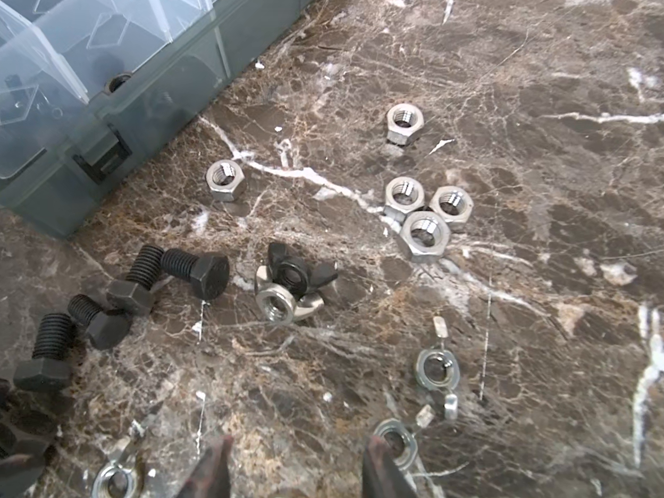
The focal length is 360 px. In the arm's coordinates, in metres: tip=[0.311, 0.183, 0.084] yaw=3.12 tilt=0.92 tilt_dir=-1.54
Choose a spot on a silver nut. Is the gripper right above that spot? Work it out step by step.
Silver nut: at (406, 122)
Going straight down, the gripper lands at: (307, 455)
Error right in the picture: about 0.064 m
Error up in the picture: about 0.173 m
Picture right, in the arm's axes = (cos(yaw), sin(yaw)) = (cos(3.12), sin(3.12)) = (-1.000, 0.022)
Picture up, in the arm's axes = (-sin(yaw), cos(yaw)) = (-0.022, -1.000)
Move = error right * picture right + error up * picture up = 0.064 * (-1.000, 0.022) + 0.173 * (-0.022, -1.000) = (-0.068, -0.172) m
Target = tip + move = (0.311, 0.183) + (-0.068, -0.172) = (0.243, 0.011) m
Distance to move = sqrt((-0.068)^2 + (-0.172)^2) = 0.185 m
Lined up (within 0.02 m)? 0.185 >= 0.02, so no
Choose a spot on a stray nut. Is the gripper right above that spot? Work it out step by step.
Stray nut: at (226, 177)
Going straight down, the gripper lands at: (307, 455)
Error right in the picture: about -0.049 m
Error up in the picture: about 0.142 m
Picture right, in the arm's axes = (cos(yaw), sin(yaw)) = (cos(3.12), sin(3.12)) = (-1.000, 0.022)
Picture up, in the arm's axes = (-sin(yaw), cos(yaw)) = (-0.022, -1.000)
Move = error right * picture right + error up * picture up = -0.049 * (-1.000, 0.022) + 0.142 * (-0.022, -1.000) = (0.046, -0.143) m
Target = tip + move = (0.311, 0.183) + (0.046, -0.143) = (0.357, 0.040) m
Distance to move = sqrt(0.046^2 + (-0.143)^2) = 0.150 m
Lined up (within 0.02 m)? 0.150 >= 0.02, so no
